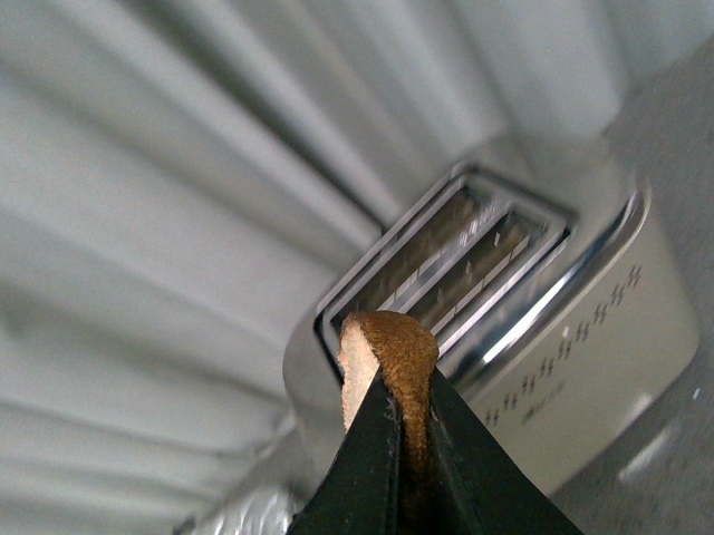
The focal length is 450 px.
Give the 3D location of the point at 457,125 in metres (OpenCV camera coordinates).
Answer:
(0.102, -0.150, 0.449)

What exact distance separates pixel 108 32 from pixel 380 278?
0.858ft

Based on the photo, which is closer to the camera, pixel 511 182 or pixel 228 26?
pixel 511 182

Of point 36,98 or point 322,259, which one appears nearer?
point 36,98

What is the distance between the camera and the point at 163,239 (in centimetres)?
37.1

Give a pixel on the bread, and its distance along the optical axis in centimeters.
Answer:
(385,344), 9.6 centimeters

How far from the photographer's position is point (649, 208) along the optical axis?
23.0 centimetres

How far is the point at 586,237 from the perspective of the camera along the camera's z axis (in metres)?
0.235

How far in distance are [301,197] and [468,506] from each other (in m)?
0.370

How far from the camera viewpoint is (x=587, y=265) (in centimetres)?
22.6

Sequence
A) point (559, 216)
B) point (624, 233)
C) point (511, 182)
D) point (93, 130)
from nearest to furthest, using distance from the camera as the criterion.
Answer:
point (624, 233) < point (559, 216) < point (511, 182) < point (93, 130)

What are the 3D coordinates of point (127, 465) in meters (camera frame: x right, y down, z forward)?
(-0.245, 0.206, 0.470)

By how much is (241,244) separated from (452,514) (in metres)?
0.363

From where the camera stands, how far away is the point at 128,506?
1.707 feet

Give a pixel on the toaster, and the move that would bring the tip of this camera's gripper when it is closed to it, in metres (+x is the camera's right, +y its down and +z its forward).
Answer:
(580, 347), offset (0.115, 0.018, 0.142)

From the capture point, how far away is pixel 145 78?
33.1 centimetres

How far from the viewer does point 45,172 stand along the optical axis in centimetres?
33.2

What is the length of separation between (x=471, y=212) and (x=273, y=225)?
0.193 meters

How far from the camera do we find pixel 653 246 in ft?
0.773
